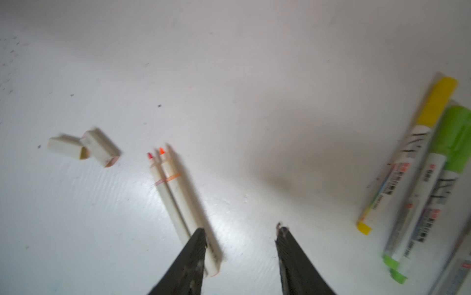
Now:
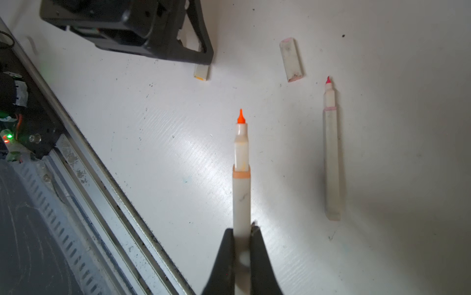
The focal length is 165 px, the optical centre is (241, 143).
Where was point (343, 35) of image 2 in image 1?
[158, 105]
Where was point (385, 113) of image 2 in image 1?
[211, 168]
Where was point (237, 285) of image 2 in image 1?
on the gripper
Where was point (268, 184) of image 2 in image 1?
[136, 263]
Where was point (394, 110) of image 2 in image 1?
[216, 162]
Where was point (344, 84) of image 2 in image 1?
[172, 150]
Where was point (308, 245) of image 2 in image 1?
out of view
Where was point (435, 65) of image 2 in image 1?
[235, 117]
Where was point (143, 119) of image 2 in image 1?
out of view
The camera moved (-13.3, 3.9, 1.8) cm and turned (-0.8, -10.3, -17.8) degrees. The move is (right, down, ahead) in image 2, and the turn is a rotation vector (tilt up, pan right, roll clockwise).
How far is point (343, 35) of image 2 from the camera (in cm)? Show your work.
Match in image 1: (158, 105)
Lens distortion: small, but non-square pixels can throw off triangulation
Depth ≈ 15.6 cm
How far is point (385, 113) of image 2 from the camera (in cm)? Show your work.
Match in image 1: (211, 168)
Lens distortion: small
With the camera's turn undone = (211, 168) rotated by (0.8, 10.3, 17.8) degrees = (235, 160)
Disparity in x = 235 − 385 = -150 px
Pixels from centre = 235 − 241 = -6 px
Depth = (focal length × move right − pixels from centre × move ahead) / disparity = (165 × (-13.3) − (-6) × 1.8) / (-150) = (-2194.5 − (-10.8)) / (-150) = -2183.7 / (-150) = 14.6 cm
